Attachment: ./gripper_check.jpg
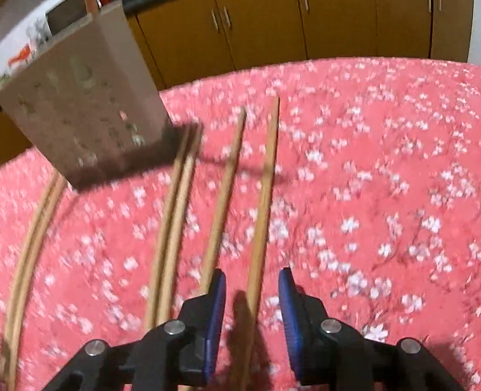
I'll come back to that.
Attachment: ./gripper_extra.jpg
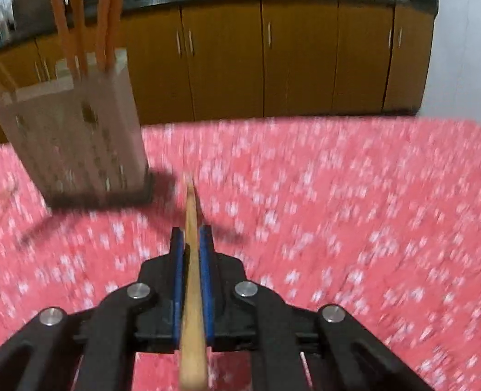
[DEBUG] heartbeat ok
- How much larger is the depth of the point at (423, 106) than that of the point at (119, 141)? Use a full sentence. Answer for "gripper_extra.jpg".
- The distance from the camera to the point at (423, 106) exceeds that to the point at (119, 141) by 1393 mm.
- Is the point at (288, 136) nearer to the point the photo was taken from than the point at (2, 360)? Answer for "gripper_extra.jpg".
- no
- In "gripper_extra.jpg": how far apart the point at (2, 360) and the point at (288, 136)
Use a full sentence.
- The segment joining the point at (2, 360) and the point at (288, 136) has a length of 377 mm.
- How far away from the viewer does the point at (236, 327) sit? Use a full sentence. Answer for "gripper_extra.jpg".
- The distance from the camera to the point at (236, 327) comes out to 69 mm.
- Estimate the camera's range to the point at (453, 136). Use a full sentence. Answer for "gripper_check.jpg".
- From where the picture was taken, the point at (453, 136) is about 178 mm away.
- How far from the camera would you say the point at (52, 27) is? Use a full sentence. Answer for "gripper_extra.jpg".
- The camera sees the point at (52, 27) at a depth of 959 mm.
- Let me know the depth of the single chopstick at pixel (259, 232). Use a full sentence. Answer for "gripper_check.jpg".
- In camera coordinates, the single chopstick at pixel (259, 232) has a depth of 163 mm.
